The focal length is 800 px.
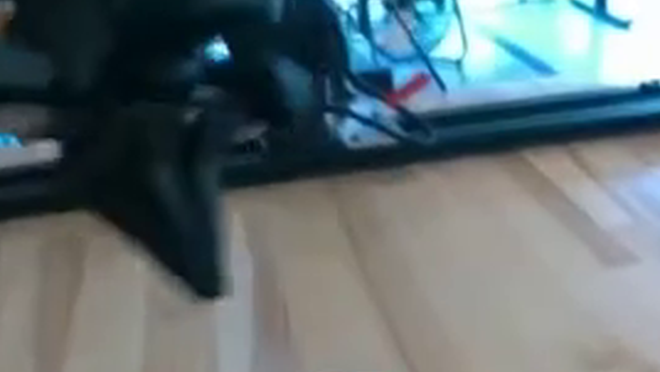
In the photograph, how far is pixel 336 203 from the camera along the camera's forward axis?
0.610 meters

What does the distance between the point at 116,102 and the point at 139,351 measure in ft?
0.623

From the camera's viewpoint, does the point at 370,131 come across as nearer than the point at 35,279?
No

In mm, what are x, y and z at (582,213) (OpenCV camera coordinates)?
(174, 20, 567)

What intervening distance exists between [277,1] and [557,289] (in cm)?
25.3

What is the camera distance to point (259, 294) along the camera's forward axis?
1.627 feet

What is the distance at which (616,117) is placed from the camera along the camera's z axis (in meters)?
0.697

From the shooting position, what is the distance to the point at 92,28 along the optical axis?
0.310m

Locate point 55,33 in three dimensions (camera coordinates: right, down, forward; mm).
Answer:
(-105, -58, 310)

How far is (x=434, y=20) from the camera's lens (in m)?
4.182

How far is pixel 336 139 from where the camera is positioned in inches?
26.49

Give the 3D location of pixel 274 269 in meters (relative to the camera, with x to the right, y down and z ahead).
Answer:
(-0.037, 0.055, 0.522)

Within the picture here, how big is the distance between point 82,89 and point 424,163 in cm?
40.9

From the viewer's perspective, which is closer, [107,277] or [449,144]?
[107,277]

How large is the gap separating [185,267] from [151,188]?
0.110 feet

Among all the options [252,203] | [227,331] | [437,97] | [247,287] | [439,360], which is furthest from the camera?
[437,97]

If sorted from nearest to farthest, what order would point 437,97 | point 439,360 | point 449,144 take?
point 439,360, point 449,144, point 437,97

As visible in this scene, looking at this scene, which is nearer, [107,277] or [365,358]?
[365,358]

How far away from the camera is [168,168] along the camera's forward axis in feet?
1.025

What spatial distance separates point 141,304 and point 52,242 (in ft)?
0.430

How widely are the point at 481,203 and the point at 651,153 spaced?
0.162m

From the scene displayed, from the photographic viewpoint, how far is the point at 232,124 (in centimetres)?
35.6

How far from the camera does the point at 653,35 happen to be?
3916 millimetres
